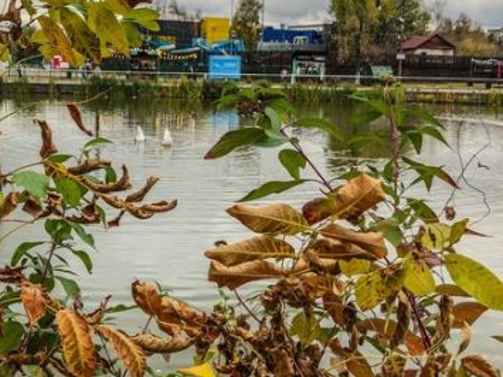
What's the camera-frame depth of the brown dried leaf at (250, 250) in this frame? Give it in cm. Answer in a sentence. In camera coordinates, the brown dried leaf at (250, 250) has a depth of 122.5 cm.
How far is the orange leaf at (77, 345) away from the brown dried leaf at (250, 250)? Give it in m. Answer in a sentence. The orange leaf at (77, 345) and the brown dried leaf at (250, 250) sit about 0.233 m from each other.
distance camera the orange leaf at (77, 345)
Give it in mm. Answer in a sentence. From where the picture was taken, the orange leaf at (77, 345) is about 1251 mm away.
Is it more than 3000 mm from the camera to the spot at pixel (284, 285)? no
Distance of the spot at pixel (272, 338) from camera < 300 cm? yes
